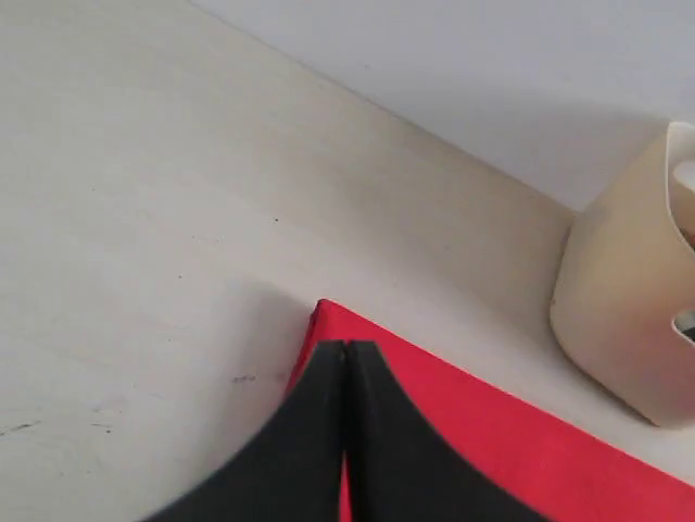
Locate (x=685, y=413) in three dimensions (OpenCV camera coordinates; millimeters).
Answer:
(267, 139, 423)

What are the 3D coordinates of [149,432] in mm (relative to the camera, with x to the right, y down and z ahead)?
(-105, 104, 288)

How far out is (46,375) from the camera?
0.285 meters

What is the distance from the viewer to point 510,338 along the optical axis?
0.447m

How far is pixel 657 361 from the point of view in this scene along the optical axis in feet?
1.325

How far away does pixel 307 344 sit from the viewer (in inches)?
13.66

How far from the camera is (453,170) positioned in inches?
22.38

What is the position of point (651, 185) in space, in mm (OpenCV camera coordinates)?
(240, -40, 424)

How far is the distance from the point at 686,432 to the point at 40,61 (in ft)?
2.014

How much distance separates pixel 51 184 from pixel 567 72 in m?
0.446

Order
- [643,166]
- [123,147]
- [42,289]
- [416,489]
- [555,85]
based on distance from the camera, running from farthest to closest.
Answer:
[555,85], [643,166], [123,147], [42,289], [416,489]

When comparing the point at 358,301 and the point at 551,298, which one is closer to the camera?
the point at 358,301

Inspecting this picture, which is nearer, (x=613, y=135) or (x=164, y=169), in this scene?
(x=164, y=169)

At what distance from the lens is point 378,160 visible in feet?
1.721

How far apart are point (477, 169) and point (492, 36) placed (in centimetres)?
14.3

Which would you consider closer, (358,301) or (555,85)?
(358,301)

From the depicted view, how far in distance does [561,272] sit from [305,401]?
460 mm

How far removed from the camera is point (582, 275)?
1.482 ft

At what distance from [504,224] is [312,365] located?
0.476m

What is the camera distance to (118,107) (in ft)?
1.397

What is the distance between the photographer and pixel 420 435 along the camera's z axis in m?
0.079

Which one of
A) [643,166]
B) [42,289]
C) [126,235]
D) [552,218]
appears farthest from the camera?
[552,218]

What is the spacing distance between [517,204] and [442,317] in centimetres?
20.8
